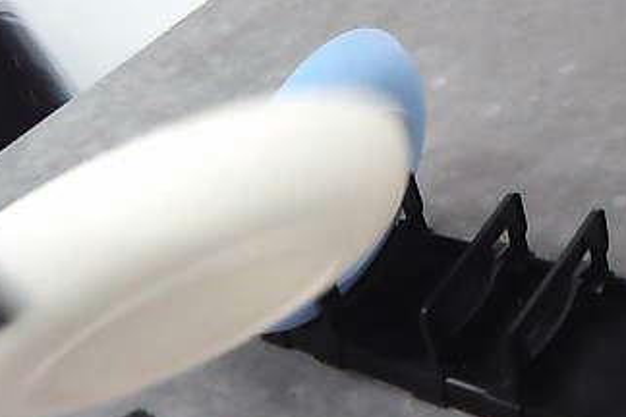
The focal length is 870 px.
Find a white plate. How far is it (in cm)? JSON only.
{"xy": [170, 248], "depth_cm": 30.1}
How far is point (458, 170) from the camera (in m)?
0.674
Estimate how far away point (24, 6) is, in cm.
162.6
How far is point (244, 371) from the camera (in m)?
0.575
